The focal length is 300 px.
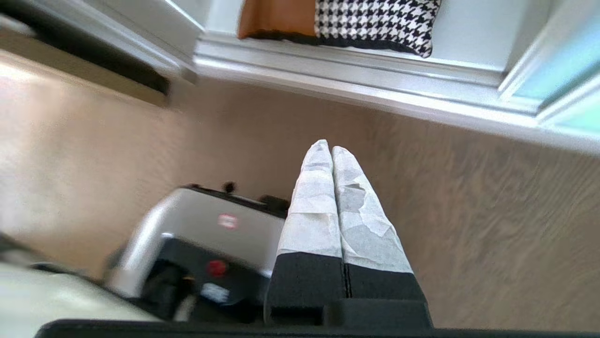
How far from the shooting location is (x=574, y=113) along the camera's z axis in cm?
45.0

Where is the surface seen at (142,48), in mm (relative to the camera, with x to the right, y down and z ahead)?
(-390, -297, 732)

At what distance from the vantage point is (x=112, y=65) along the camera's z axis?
797 mm

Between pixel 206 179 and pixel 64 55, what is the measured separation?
0.429 metres

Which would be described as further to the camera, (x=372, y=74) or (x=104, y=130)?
(x=104, y=130)

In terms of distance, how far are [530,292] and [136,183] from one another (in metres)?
1.069

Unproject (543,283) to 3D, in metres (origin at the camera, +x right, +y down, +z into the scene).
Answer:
(0.482, 0.229, 0.597)

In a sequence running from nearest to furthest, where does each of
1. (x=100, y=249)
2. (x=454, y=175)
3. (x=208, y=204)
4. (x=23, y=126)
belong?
(x=208, y=204) → (x=454, y=175) → (x=100, y=249) → (x=23, y=126)

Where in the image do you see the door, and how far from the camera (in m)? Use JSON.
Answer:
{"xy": [553, 70], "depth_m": 0.421}

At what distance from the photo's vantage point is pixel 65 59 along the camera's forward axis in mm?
656

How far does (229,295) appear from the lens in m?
0.538

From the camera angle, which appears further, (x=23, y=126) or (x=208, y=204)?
(x=23, y=126)

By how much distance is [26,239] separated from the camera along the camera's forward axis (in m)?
1.106

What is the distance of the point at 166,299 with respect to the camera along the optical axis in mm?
599

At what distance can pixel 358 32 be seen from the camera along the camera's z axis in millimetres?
581

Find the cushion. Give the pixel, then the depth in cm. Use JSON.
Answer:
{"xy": [371, 20], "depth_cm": 55.9}

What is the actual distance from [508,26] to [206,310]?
776 mm

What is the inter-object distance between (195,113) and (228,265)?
525 millimetres

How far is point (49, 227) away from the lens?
42.23 inches
